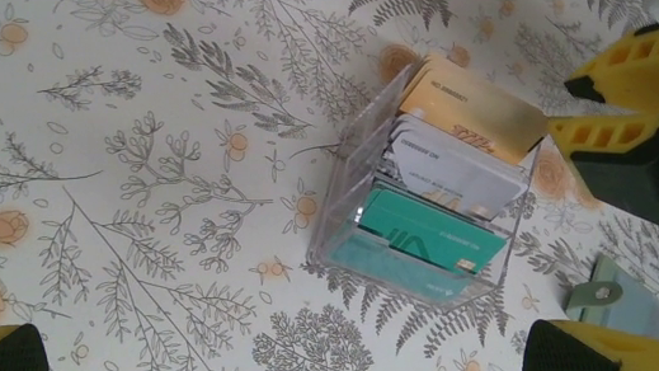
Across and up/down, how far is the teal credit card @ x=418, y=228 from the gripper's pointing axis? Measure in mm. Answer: right: 79 mm / down: 82 mm
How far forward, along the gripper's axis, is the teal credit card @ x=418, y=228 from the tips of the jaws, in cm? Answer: about 16.6 cm
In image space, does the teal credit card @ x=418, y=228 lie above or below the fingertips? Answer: above
